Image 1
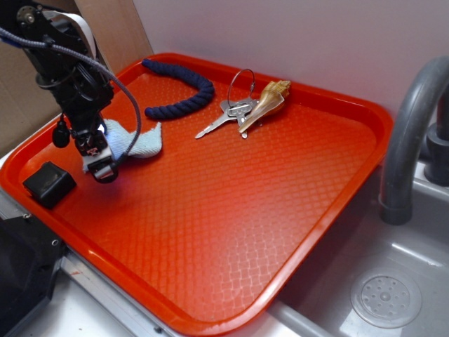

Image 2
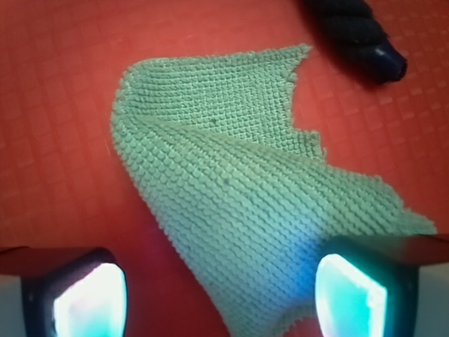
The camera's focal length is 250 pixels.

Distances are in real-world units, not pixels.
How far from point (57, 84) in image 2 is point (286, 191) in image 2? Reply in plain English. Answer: Approximately 97 mm.
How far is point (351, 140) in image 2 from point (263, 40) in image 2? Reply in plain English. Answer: Close to 58 mm.
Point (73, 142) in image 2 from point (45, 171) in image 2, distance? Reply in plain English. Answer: About 15 mm, straight-line.
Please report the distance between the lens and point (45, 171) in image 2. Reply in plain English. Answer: I'd estimate 90 mm.
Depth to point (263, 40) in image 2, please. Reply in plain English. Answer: 107 mm.
